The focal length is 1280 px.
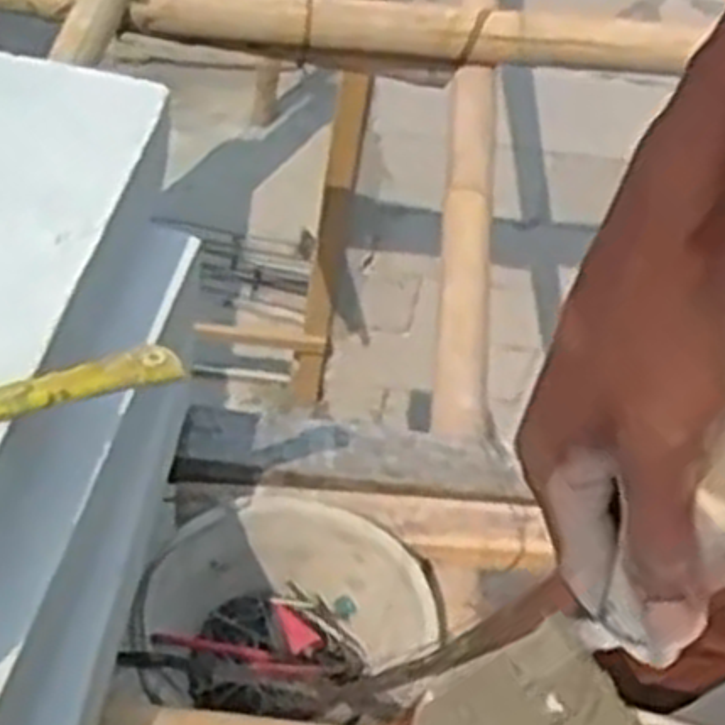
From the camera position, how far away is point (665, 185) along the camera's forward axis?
39.4 cm

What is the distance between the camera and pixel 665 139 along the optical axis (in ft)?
1.313

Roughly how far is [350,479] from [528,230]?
1.448 metres

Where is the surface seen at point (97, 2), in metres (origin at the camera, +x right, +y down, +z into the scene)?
(-0.323, -0.438, 1.517)

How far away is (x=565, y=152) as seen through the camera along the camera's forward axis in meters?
2.452

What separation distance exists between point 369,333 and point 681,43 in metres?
1.317

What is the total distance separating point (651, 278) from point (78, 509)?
0.523 metres

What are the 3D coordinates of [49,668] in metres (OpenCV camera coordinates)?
(-0.197, 0.192, 0.792)

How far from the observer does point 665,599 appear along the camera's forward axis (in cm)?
40.6

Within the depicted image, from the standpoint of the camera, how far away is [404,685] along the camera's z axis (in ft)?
3.558

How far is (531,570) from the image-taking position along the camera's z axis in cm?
119.0

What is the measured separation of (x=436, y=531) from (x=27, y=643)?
1.718ft

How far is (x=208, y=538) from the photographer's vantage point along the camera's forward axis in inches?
45.09

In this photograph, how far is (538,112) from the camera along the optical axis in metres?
2.410

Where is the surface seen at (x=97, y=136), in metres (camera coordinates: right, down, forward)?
(-0.208, -0.178, 0.981)

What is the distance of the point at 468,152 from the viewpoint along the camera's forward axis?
1.556 metres
